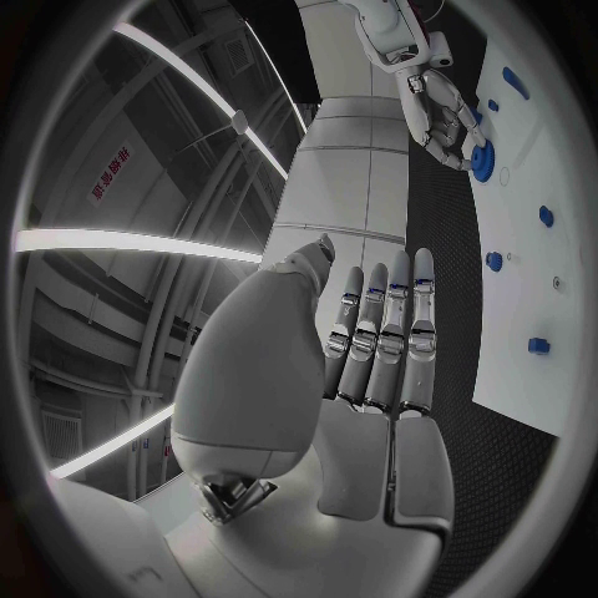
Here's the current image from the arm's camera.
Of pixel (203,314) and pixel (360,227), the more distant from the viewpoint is pixel (203,314).
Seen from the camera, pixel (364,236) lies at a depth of 1.15 m.
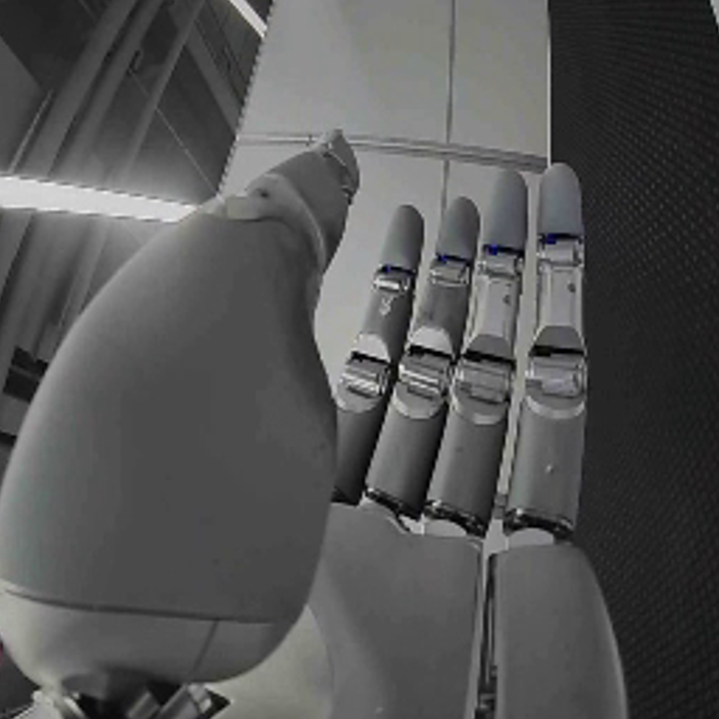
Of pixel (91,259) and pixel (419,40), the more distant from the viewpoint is pixel (91,259).
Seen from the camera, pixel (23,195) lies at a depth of 0.89 m.
